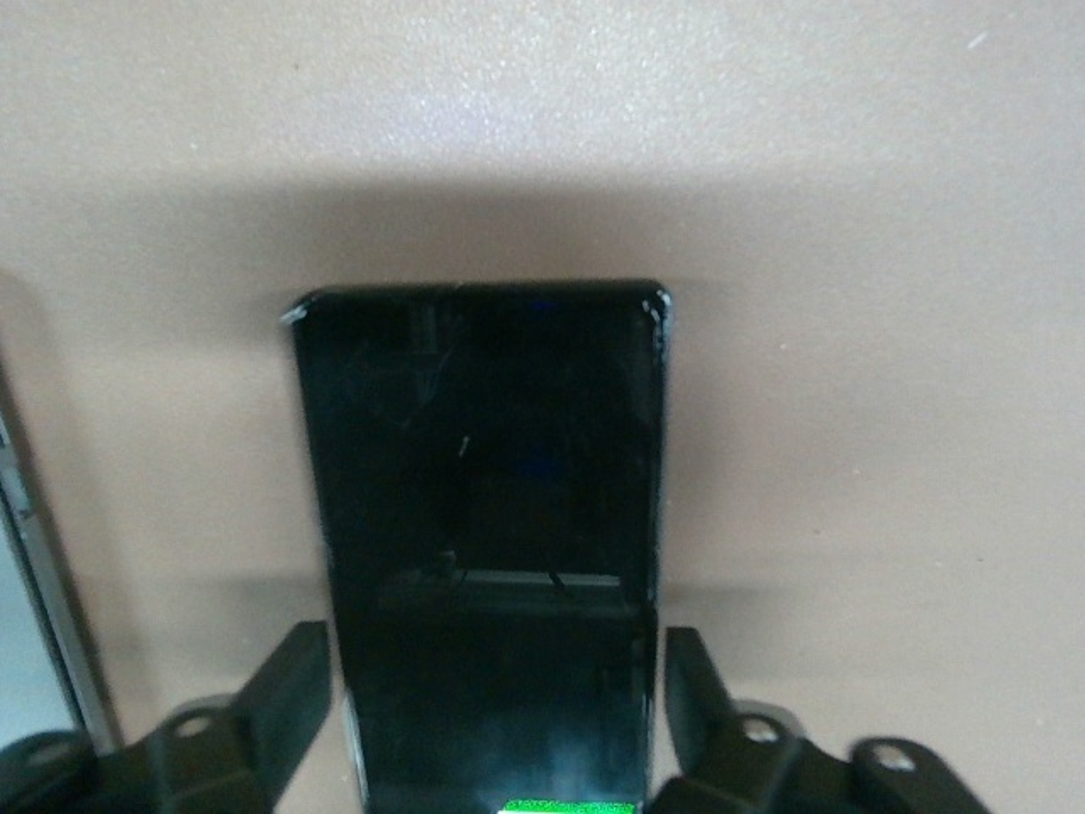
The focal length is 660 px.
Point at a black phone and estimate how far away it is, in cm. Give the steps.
Position in the image: (480, 509)
Edge pixels: (328, 551), (659, 545)
Size in pixels = √((659 − 328)² + (551 − 545)²) = 331 px
True size ≈ 6.4 cm
Distance = focal length × true size / size in pixels = 660 × 6.4 / 331 = 12.8 cm
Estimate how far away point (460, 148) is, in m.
0.12
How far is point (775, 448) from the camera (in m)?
0.14
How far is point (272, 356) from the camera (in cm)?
13.7
